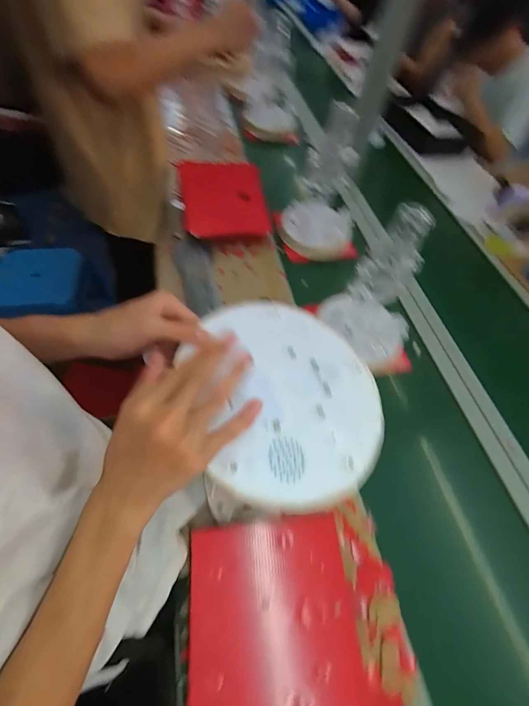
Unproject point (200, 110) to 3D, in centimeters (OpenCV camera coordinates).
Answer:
(-15.8, -60.0, 77.9)

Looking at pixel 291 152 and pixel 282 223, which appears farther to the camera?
pixel 291 152

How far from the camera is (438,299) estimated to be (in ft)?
3.586

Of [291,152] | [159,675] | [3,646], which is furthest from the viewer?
[291,152]

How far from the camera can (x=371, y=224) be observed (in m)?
1.055

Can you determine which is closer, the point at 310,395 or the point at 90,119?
the point at 310,395

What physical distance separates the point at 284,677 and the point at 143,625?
0.639 feet

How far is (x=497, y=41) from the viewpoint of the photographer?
54.85 inches

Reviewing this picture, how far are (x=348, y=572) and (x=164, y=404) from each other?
472mm

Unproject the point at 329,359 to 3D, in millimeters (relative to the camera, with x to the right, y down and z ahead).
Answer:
(70, 7, 341)

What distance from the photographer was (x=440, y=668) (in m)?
0.673

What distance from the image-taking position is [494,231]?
38.69 inches

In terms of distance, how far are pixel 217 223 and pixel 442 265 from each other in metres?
0.754

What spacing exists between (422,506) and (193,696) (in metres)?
0.691

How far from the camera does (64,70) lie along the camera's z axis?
591mm

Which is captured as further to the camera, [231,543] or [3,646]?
[231,543]

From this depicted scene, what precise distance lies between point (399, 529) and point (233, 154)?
4.344 feet

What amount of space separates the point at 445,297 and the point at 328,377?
3.129ft

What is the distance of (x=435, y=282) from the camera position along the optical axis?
1.076m

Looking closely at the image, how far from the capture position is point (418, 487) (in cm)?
85.7

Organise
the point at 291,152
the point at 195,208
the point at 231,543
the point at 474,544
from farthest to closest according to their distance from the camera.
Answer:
the point at 291,152, the point at 195,208, the point at 474,544, the point at 231,543

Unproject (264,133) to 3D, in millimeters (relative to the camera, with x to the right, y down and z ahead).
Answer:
(-1, -906, 1299)

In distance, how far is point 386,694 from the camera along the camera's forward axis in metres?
0.440
